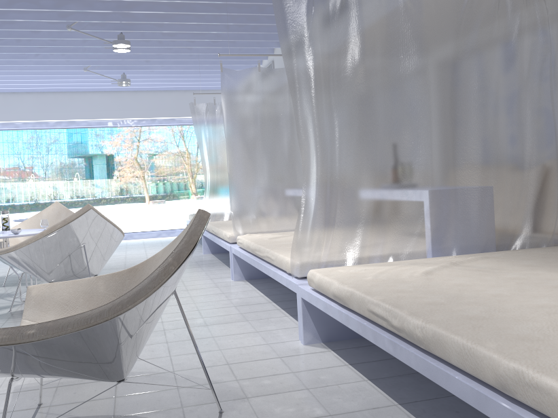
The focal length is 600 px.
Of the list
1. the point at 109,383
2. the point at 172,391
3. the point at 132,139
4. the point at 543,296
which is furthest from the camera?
the point at 132,139

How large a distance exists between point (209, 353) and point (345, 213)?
1.00 metres

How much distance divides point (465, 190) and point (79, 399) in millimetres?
2254

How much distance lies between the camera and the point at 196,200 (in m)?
12.0

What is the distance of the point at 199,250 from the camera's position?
784cm

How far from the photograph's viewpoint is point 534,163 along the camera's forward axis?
3456mm

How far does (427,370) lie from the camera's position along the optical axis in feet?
5.80

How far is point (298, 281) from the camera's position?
10.6 ft

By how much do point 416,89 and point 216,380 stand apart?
183cm

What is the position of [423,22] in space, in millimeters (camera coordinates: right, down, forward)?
(783, -1017, 3225)

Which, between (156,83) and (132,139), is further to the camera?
(132,139)

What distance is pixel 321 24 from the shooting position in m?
3.14

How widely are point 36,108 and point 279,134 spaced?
574 centimetres

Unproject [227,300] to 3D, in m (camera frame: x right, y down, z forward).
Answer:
(-0.37, 0.66, 4.38)

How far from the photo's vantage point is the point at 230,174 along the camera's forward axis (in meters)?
5.27

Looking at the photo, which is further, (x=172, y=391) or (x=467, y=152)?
(x=467, y=152)

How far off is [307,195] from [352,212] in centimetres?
26

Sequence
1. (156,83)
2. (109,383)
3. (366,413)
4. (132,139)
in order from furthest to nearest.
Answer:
1. (132,139)
2. (156,83)
3. (109,383)
4. (366,413)

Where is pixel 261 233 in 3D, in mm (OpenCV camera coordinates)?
(-149, 209, 5107)

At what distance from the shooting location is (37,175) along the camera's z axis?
1126cm

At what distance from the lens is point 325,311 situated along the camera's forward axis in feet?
8.83

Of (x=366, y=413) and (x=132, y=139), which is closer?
(x=366, y=413)

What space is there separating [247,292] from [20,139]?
26.7 ft
